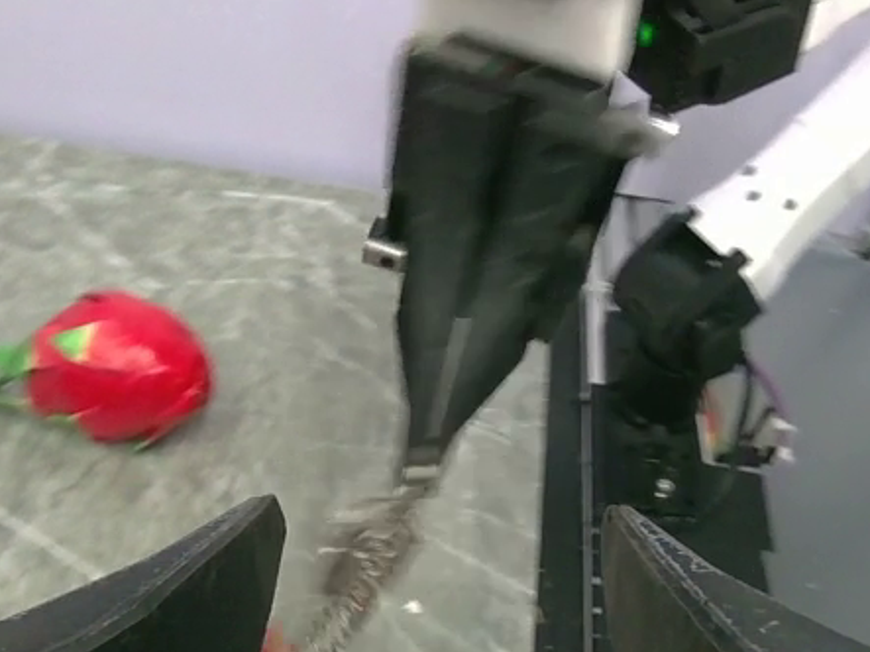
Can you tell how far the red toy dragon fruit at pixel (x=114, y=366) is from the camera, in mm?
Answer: 442 mm
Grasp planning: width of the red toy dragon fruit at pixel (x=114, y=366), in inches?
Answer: 4.1 in
